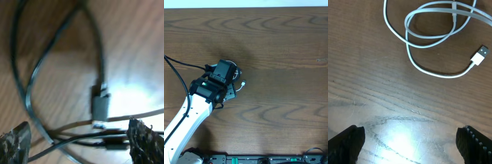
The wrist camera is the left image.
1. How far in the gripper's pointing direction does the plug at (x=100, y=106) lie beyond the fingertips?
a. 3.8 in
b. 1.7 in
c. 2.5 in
b
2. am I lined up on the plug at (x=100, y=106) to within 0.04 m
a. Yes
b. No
a
